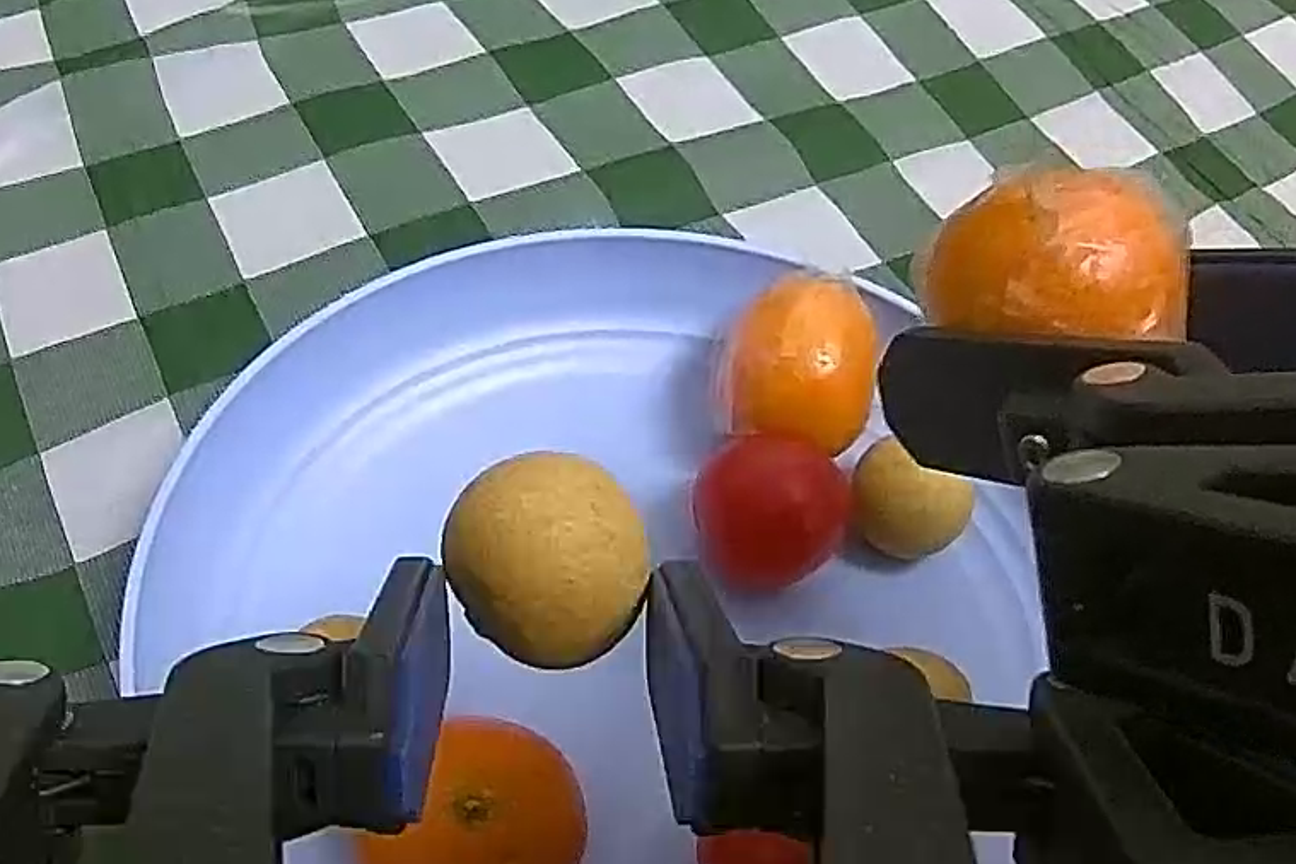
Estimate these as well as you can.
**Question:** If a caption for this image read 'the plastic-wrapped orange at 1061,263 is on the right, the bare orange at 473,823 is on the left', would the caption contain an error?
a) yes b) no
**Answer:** b) no

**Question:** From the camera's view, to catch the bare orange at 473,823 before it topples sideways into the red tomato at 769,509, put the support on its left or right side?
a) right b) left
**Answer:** a) right

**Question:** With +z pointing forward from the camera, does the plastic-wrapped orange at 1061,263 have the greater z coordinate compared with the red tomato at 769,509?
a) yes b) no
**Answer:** b) no

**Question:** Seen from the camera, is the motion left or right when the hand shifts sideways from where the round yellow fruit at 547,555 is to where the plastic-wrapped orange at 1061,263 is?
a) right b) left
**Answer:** a) right

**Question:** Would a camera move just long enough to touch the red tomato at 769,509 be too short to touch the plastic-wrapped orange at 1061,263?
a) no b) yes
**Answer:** a) no

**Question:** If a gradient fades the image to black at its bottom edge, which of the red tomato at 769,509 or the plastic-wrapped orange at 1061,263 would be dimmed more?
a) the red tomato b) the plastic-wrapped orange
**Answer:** a) the red tomato

